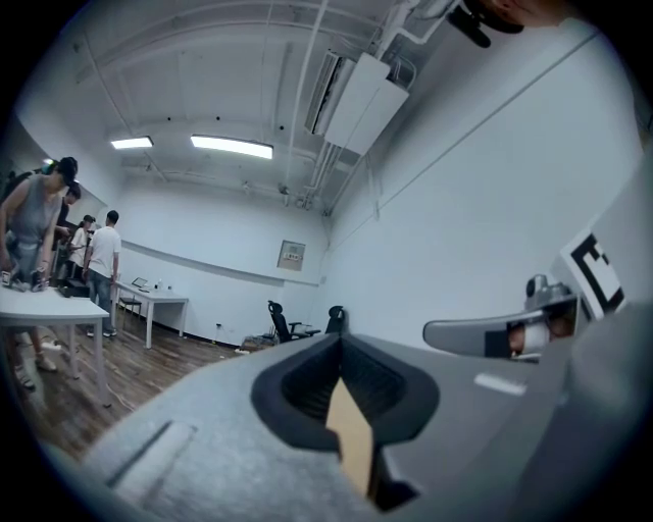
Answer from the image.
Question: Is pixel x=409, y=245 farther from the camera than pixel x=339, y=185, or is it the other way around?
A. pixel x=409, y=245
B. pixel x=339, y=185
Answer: B

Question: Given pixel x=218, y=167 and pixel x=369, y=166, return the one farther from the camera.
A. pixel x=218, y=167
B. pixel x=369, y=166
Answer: A

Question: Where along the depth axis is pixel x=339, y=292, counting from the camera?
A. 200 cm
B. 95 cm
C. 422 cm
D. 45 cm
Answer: A

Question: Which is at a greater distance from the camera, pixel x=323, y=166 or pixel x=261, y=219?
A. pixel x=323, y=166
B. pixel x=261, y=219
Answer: B

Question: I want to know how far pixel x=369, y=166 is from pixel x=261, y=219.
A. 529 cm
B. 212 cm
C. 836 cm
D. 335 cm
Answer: B

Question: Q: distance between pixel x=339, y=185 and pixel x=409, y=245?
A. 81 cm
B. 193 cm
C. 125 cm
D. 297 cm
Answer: B

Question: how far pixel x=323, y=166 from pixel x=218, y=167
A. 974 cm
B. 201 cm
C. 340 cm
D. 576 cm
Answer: B

